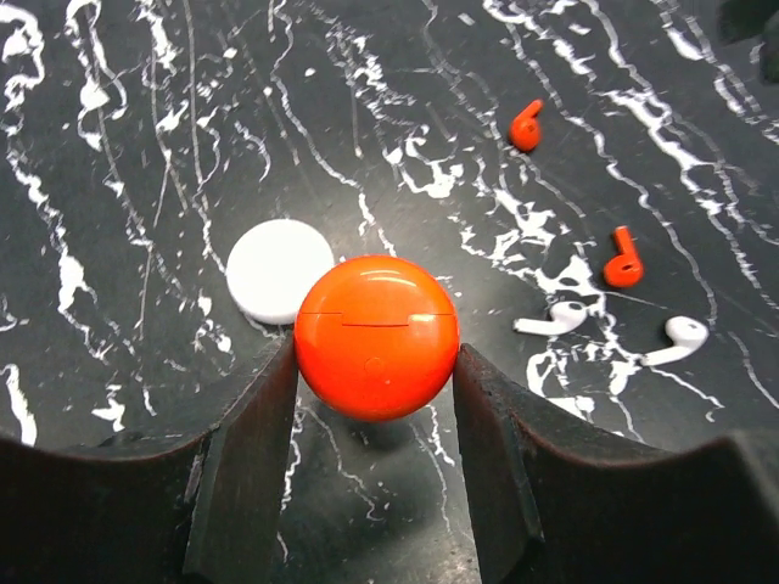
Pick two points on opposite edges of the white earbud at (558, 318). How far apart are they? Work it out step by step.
Real size ≈ 2.9 cm
Opposite edges: (525, 333), (585, 308)
Apparent size = √((585 - 525)² + (333 - 308)²) = 65 px
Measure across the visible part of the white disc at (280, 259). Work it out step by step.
Real size ≈ 5.1 cm
Opposite edges: (243, 312), (306, 225)
Apparent size = √((306 - 243)² + (312 - 225)²) = 107 px
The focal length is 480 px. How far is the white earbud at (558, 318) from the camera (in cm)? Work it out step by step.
Distance = focal length × real size / apparent size = 480 × 2.9 / 65 = 21.4 cm
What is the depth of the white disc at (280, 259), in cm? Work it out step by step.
Distance = focal length × real size / apparent size = 480 × 5.1 / 107 = 22.9 cm
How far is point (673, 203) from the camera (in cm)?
25.2
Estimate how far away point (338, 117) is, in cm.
26.4
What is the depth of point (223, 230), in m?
0.241
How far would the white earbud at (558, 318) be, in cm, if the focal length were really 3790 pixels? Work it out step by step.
Distance = focal length × real size / apparent size = 3790 × 2.9 / 65 = 169.1 cm
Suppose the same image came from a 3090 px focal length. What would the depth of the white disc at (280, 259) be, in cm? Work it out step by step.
Distance = focal length × real size / apparent size = 3090 × 5.1 / 107 = 147.3 cm
